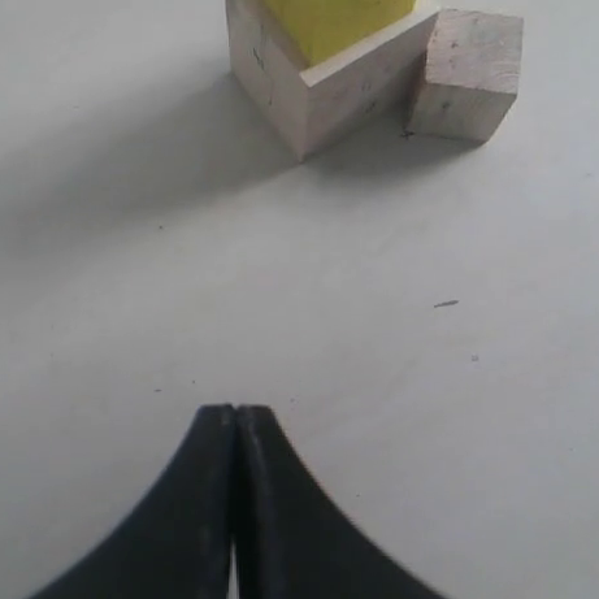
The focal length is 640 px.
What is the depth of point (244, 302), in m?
0.359
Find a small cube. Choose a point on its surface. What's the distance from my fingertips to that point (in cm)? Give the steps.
Where the fingertips would meet: at (242, 453), depth ≈ 12.0 cm
Small cube: at (468, 87), depth ≈ 33.7 cm
Forward = object depth − fingertip depth = 33.7 − 12.0 = 21.7 cm
Right of the fingertips ≈ 12.1 cm
Down from the fingertips ≈ -13.4 cm
Distance = √(forward² + right² + down²) = √(21.7² + 12.1² + (-13.4)²) = 28.2 cm
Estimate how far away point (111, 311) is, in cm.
36.1
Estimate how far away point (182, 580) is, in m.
0.065
